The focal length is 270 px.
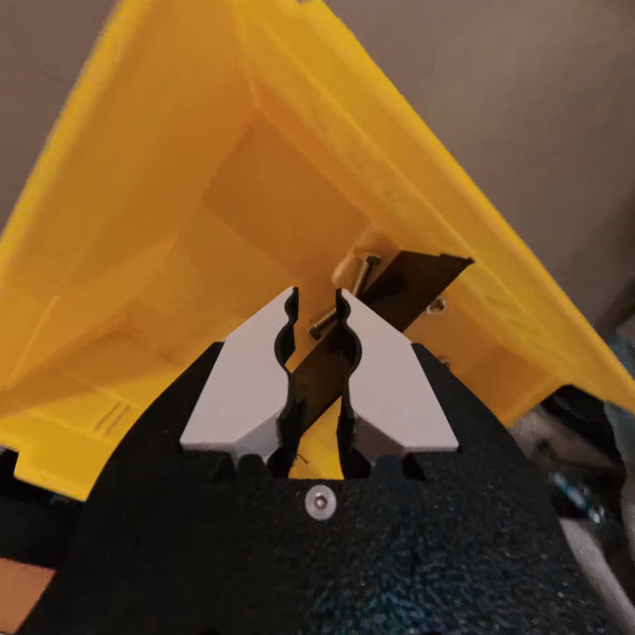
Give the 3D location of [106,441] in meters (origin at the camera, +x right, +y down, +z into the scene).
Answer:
(-0.118, 0.069, 0.149)

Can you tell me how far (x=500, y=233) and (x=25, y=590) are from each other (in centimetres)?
34.2

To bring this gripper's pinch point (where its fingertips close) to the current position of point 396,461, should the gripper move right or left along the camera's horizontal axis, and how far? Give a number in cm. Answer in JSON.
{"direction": "right", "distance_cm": 1.7}

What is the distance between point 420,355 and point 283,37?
11.6 centimetres

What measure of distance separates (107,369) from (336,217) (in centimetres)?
18.7

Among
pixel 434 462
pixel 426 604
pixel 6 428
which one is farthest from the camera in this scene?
pixel 6 428

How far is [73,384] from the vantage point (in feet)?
0.51

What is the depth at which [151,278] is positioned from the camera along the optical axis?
7.66 inches

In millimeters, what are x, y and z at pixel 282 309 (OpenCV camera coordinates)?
(-15, -3, 114)

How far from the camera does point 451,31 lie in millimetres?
158

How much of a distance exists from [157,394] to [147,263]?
0.09m

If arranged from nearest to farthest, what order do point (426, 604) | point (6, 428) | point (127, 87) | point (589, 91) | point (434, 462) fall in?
point (426, 604), point (434, 462), point (127, 87), point (6, 428), point (589, 91)

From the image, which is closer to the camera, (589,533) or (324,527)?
(324,527)

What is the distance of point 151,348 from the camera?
212 mm

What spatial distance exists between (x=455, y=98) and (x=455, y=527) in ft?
0.74

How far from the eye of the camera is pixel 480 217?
0.329ft

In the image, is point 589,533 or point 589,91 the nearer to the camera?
point 589,91

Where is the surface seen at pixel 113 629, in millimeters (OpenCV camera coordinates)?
(-28, 43, 37)

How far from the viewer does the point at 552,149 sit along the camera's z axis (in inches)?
7.37

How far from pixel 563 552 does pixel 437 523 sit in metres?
0.02

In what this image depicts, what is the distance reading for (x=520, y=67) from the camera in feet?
0.55

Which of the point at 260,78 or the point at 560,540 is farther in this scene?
the point at 260,78

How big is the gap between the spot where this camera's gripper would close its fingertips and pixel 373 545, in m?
0.12

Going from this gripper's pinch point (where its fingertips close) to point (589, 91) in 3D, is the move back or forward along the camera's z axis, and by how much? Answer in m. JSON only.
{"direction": "forward", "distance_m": 0.023}

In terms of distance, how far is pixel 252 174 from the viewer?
0.18m

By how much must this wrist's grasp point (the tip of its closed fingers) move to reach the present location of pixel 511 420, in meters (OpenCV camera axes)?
(0.156, 0.097, 0.061)

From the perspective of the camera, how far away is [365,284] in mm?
199
